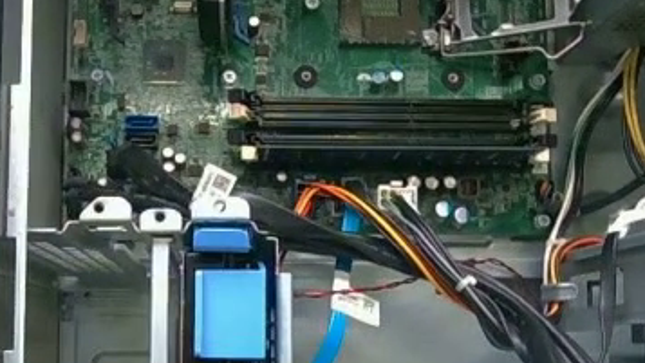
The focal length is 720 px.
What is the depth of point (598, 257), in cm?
30.8
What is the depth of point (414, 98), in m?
0.356
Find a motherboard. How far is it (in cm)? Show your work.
Location: (262, 20)
Opposite edges: (71, 27), (531, 39)
Size in the image = sqrt((531 - 71)^2 + (39 - 27)^2) = 460 px
Actual size ≈ 23.1 cm
Distance from the camera = focal length * actual size / size in the image = 720 * 23.1 / 460 = 36.2 cm
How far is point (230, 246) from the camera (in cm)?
20.9
